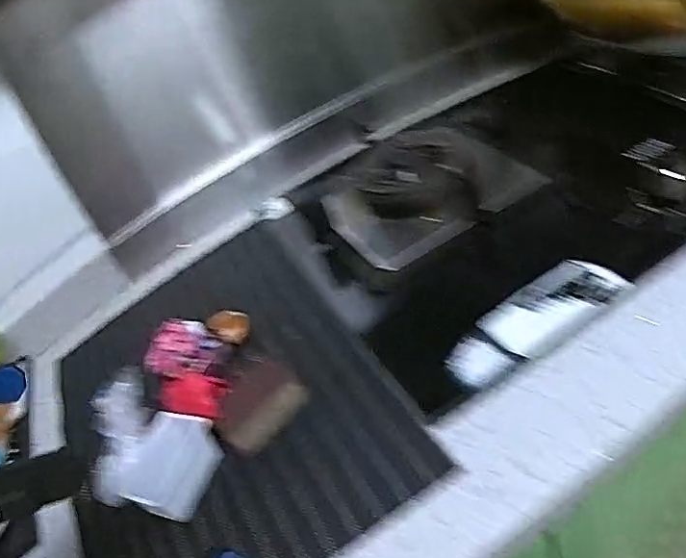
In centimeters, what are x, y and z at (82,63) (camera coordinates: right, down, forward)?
(-30.3, -24.7, 59.1)

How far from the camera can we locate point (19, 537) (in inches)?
18.68

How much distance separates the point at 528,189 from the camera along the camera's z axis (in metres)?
0.55

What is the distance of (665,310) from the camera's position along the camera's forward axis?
39.7 centimetres

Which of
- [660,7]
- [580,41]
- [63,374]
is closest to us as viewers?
[660,7]

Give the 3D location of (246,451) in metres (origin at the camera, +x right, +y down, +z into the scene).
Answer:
(-0.079, 0.130, 0.446)

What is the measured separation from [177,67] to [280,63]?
126mm

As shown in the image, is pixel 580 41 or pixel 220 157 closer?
pixel 220 157

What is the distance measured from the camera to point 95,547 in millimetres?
433

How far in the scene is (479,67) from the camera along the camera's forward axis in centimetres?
78.5

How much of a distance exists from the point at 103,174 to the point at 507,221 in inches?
18.30

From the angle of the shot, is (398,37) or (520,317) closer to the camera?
(520,317)

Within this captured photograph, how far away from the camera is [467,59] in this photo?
2.537 feet

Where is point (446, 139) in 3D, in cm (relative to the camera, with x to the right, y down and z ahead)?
(10.3, -14.7, 60.2)

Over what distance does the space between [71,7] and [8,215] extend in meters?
0.24

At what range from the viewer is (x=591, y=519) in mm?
380

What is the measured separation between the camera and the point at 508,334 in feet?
1.40

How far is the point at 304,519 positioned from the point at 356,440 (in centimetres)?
7.0

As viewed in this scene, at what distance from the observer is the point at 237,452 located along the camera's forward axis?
1.471 ft

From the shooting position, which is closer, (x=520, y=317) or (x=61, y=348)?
(x=520, y=317)

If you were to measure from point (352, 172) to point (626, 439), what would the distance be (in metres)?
0.39

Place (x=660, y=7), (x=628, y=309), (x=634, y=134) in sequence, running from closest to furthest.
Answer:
(x=628, y=309)
(x=660, y=7)
(x=634, y=134)

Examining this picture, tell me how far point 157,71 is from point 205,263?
23.3 centimetres
